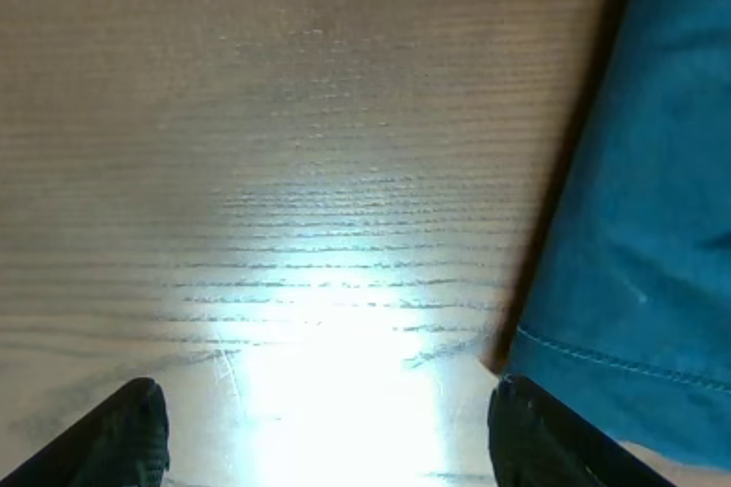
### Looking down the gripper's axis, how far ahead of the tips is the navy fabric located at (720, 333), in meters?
~0.127 m

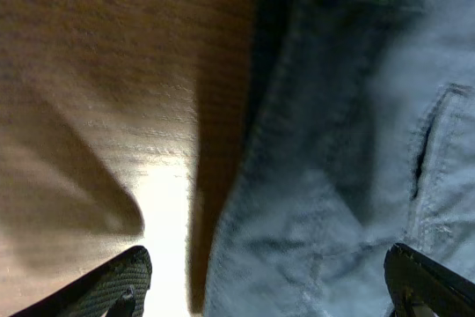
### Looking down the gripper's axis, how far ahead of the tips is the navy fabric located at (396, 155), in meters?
~0.046 m

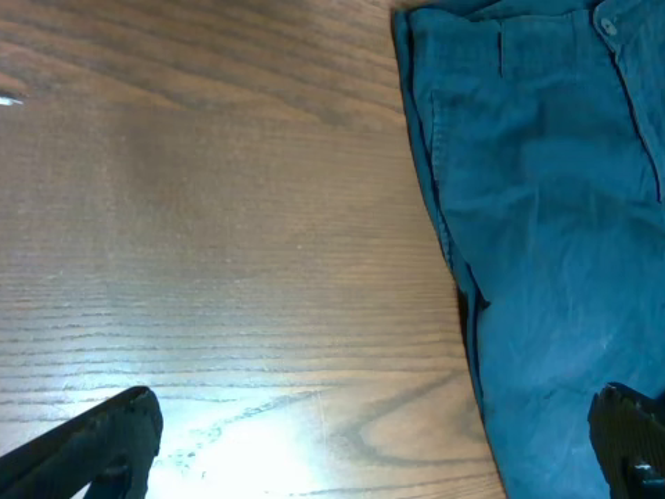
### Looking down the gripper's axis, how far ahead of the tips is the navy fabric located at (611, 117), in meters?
~0.320 m

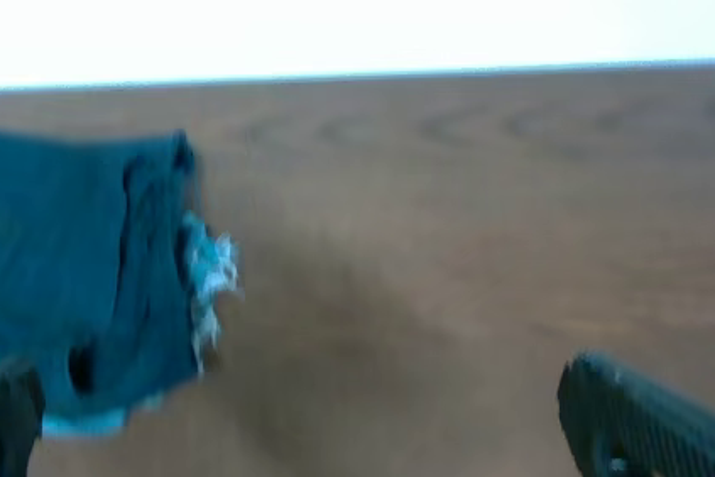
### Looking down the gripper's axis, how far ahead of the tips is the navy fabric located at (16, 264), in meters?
~0.274 m

